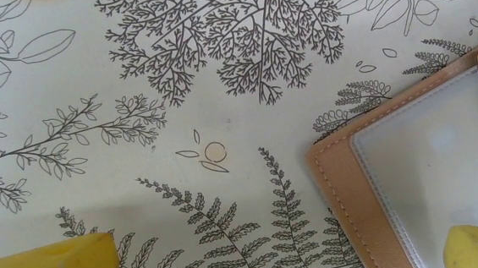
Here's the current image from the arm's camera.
State whether the salmon-brown leather wallet located at (341, 177) appears left or right of the gripper.
[A] right [B] left

[A]

Please estimate how far the card holder located at (386, 237) lies ahead of the gripper tips along its pointing axis.
[A] 0.041 metres [B] 0.019 metres

[B]

Depth reading at the salmon-brown leather wallet located at (341, 177)?
[A] 0.044 metres [B] 0.116 metres [C] 0.072 metres

[B]

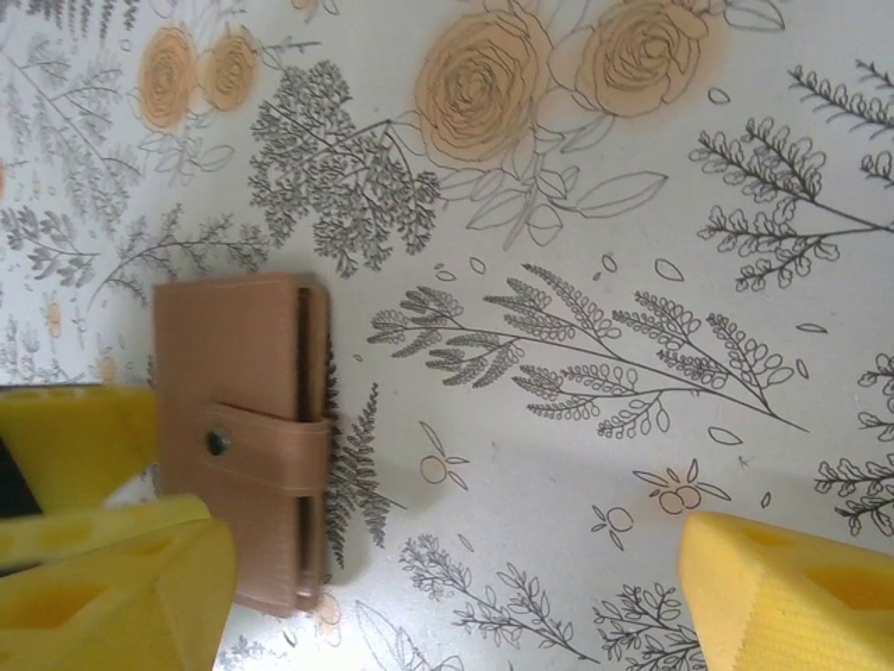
State whether the card holder located at (240, 343) appears left or right of the gripper.
[A] left [B] right

[A]

Please estimate how far the card holder located at (240, 343) lies ahead of the gripper tips along its pointing axis.
[A] 0.157 metres [B] 0.087 metres

[B]

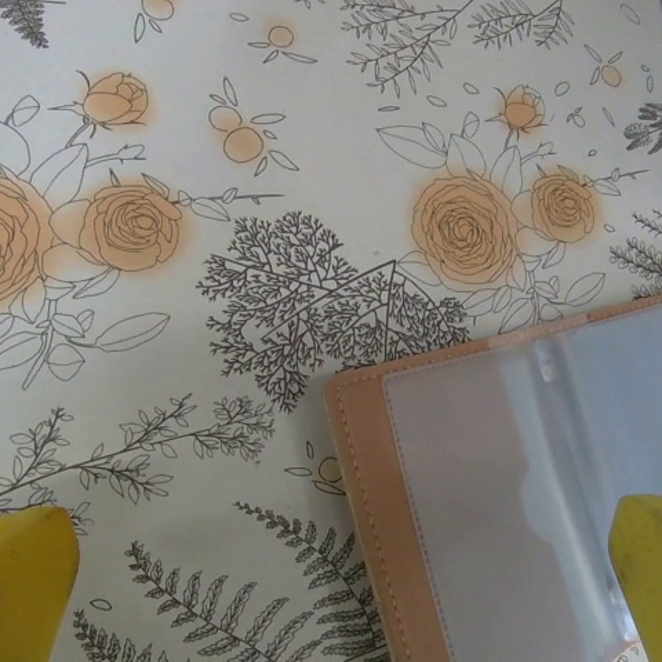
State whether the card holder located at (490, 455) appears left or right of the gripper.
[A] left [B] right

[B]

Please estimate how far the card holder located at (490, 455) lies ahead of the gripper tips along its pointing axis.
[A] 0.568 metres [B] 0.276 metres [C] 0.065 metres [D] 0.134 metres

[C]

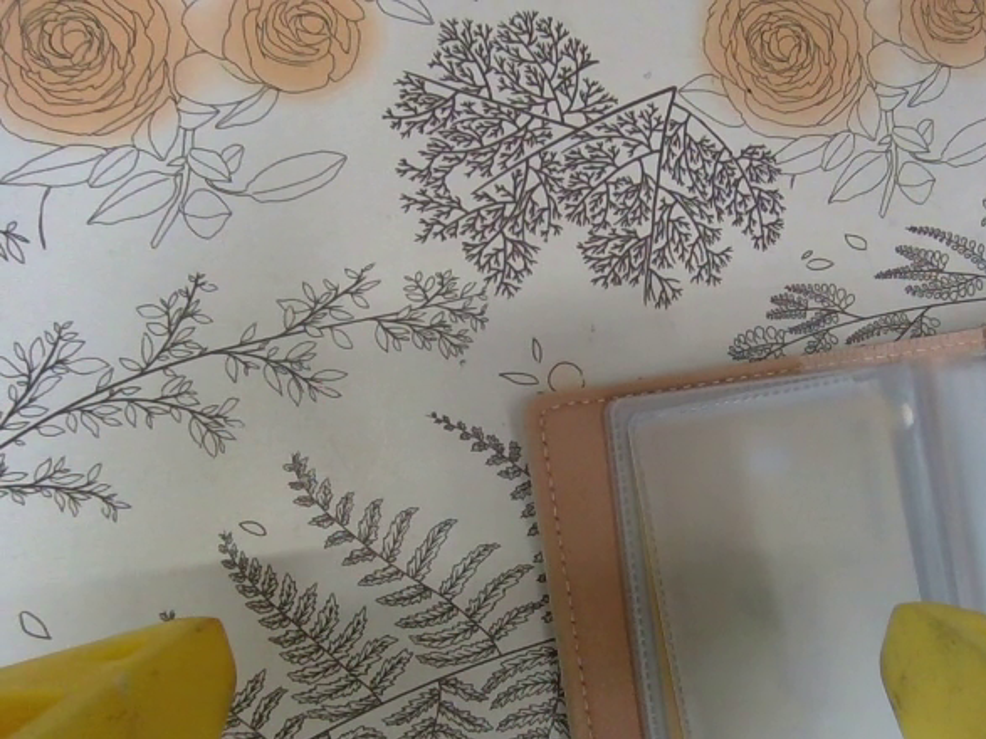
State whether the wallet located at (741, 519) appears left or right of the gripper.
[A] right [B] left

[A]

Please estimate how far the wallet located at (741, 519) lies ahead of the gripper tips along its pointing axis.
[A] 0.037 metres [B] 0.018 metres [C] 0.080 metres [D] 0.008 metres

[A]

